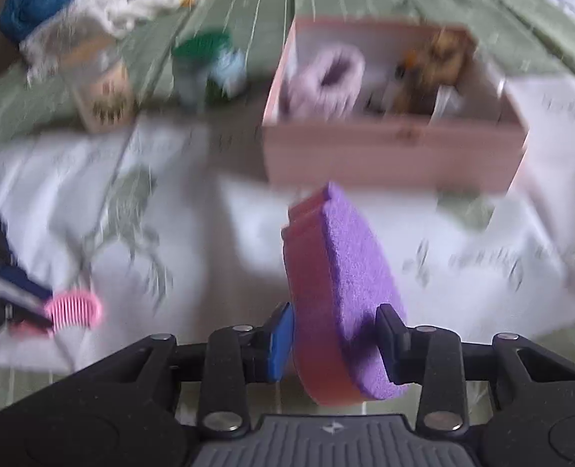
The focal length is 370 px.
estimated depth of the box @ 393,146 (millimeters): 250
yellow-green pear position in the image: no yellow-green pear in this image
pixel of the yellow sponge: no yellow sponge in this image
